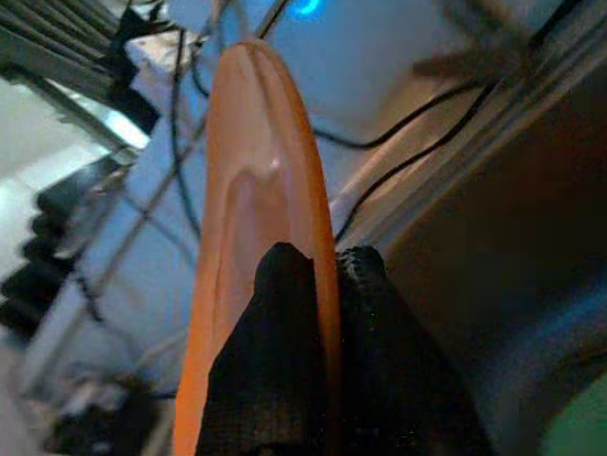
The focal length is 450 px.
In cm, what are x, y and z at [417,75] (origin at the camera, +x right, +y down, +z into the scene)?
(8.4, -11.3, 32.8)

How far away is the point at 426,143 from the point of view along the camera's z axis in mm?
407

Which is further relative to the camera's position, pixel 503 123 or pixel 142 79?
pixel 142 79

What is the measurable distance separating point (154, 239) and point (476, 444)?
1.664ft

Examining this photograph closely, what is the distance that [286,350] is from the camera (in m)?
0.062

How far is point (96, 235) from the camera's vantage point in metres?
0.522

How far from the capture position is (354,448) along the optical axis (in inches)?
2.48

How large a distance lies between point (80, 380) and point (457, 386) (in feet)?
2.493

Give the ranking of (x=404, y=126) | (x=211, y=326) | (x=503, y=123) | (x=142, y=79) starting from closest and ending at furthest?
1. (x=211, y=326)
2. (x=503, y=123)
3. (x=404, y=126)
4. (x=142, y=79)

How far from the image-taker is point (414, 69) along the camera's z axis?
32.7 centimetres

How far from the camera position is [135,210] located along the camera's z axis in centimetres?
49.8

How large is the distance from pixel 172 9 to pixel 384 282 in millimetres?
380

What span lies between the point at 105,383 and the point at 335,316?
675 mm

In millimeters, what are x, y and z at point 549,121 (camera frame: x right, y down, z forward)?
(168, -73, 305)

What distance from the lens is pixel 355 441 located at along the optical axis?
63mm

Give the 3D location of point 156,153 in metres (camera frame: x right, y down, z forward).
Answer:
(-0.155, -0.078, 0.458)

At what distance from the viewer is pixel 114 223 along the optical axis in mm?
511

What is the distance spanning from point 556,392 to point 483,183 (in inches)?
6.84

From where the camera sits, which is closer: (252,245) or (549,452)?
(252,245)

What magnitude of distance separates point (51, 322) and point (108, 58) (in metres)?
0.392

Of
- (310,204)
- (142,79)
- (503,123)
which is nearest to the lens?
(310,204)

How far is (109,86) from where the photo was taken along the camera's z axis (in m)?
0.509

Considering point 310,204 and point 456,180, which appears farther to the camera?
point 456,180
